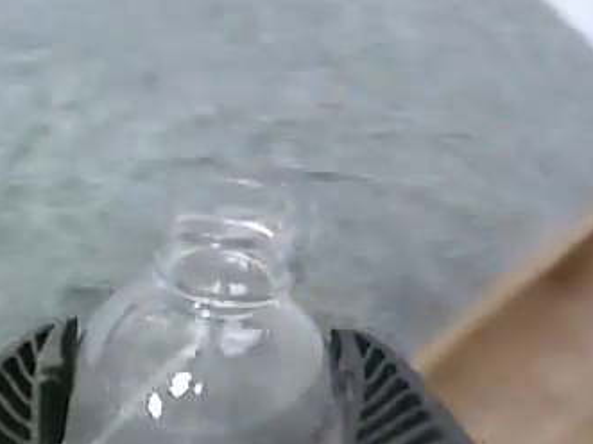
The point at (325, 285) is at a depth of 31.5 centimetres.
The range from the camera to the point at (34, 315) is 26.5 centimetres.
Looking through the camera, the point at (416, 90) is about 39.3 centimetres away.
